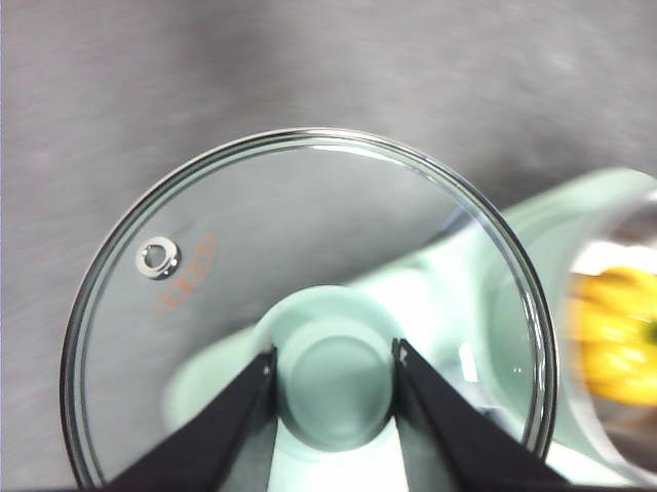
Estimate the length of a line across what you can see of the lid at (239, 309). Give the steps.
Actual span ≈ 15.0 cm
Opposite edges: (73, 309), (546, 309)
Span in the image = 546 - 73 = 473 px
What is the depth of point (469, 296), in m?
0.263
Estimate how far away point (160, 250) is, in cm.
14.5
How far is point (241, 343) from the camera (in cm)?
26.0
